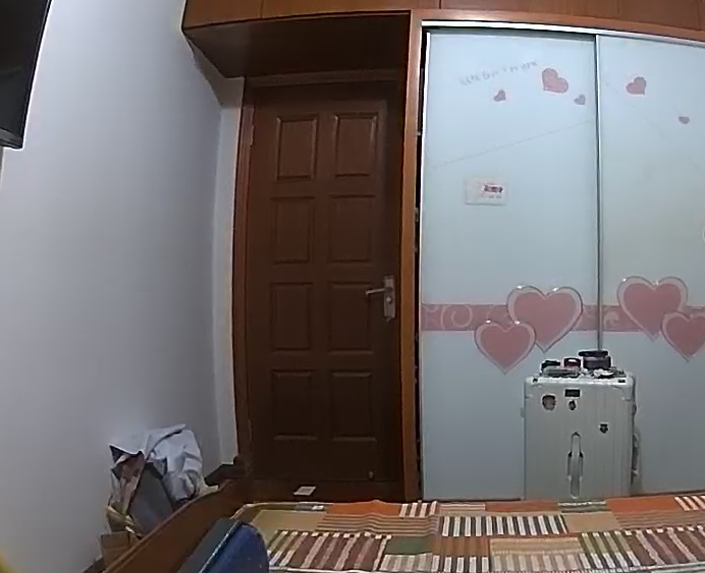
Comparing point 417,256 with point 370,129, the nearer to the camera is point 417,256.
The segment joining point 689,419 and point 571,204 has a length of 1.0 meters.
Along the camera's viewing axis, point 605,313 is 2.2 meters out.
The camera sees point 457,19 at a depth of 2.3 meters.
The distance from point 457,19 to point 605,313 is 1.3 meters.
